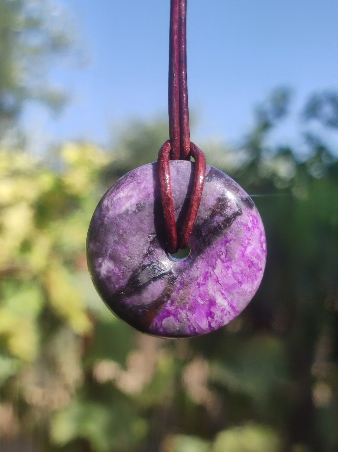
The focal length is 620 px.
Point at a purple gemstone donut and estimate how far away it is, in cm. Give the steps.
Position in the image: (164, 275)
Endpoints: (87, 243), (264, 263)
Size in the image = √((264 - 87)² + (263 - 243)²) = 178 px
Physical size ≈ 3.0 cm
Depth = focal length · physical size / size in the image = 620 · 3.0 / 178 = 10.4 cm
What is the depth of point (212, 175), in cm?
10.6
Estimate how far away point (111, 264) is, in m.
0.103
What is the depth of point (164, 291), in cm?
10.2
